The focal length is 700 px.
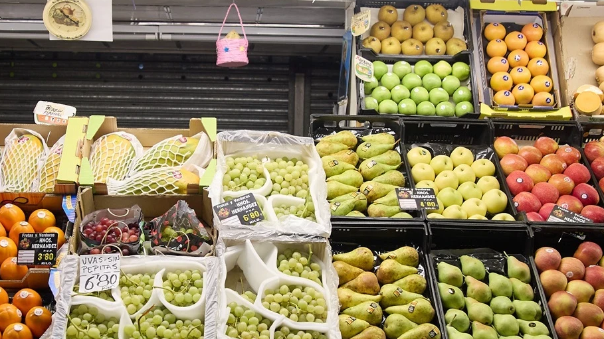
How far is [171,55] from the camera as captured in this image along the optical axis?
7.10 metres

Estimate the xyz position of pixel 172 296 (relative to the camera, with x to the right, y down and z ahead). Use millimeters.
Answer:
(-570, 559, 2981)

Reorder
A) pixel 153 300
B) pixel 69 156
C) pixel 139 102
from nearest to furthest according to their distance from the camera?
pixel 153 300 < pixel 69 156 < pixel 139 102

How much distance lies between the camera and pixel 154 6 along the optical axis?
19.6ft

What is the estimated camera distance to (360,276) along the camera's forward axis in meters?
3.38

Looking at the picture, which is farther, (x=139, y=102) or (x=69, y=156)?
(x=139, y=102)

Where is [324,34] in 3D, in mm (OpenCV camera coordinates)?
(189, -1226, 6442)

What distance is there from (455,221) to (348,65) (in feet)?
6.56

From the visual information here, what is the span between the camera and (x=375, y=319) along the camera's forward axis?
10.7 feet

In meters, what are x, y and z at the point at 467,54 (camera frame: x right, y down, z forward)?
(1.18, -0.83, 5.21)

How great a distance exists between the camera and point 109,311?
2.92 metres

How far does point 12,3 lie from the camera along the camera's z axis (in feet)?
19.4

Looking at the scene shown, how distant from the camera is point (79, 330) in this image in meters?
2.83

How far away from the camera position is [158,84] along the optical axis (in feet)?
23.4

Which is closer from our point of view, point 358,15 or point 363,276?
point 363,276

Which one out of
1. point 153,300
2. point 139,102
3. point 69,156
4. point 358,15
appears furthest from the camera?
point 139,102

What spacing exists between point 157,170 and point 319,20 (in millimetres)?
3166

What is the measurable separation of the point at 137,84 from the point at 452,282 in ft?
15.1

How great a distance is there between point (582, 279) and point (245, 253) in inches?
67.5

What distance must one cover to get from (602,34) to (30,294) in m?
4.37

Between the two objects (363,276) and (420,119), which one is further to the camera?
(420,119)

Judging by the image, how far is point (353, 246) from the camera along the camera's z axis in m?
3.69

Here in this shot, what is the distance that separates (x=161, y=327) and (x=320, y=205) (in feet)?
3.26
